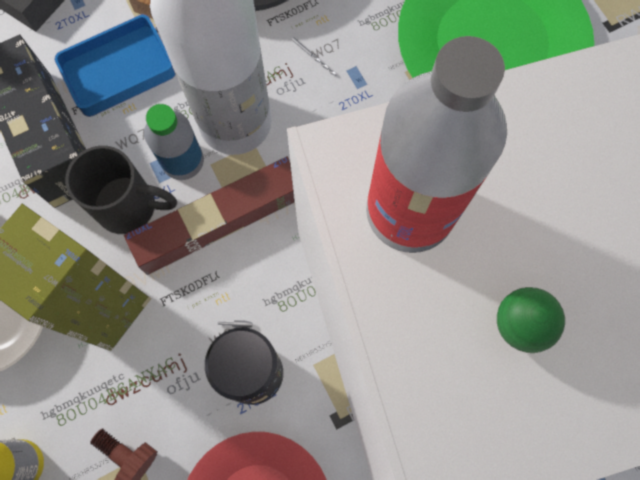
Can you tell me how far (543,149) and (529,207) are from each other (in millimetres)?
47

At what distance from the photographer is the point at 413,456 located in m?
0.432

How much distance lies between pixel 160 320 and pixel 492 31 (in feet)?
1.737

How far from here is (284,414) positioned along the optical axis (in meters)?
0.709

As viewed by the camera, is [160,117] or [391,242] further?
[160,117]

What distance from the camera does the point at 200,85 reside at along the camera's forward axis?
63.3 centimetres

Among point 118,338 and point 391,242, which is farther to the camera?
point 118,338

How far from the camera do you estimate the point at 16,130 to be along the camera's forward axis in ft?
2.306

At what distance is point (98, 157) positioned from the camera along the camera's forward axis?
713 millimetres

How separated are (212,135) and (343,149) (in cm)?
29.5

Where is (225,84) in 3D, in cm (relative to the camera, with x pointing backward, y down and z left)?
(-63.2, -14.7, 8.9)

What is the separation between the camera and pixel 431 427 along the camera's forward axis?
0.437 metres

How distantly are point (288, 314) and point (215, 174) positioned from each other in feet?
0.612

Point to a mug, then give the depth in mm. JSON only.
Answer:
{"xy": [107, 184], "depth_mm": 775}

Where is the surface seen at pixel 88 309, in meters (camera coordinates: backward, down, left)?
(-0.608, 0.063, 0.210)

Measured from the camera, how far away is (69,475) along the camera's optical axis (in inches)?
27.27

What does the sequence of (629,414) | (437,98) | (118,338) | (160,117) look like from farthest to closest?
(118,338) → (160,117) → (629,414) → (437,98)

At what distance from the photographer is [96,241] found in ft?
2.495
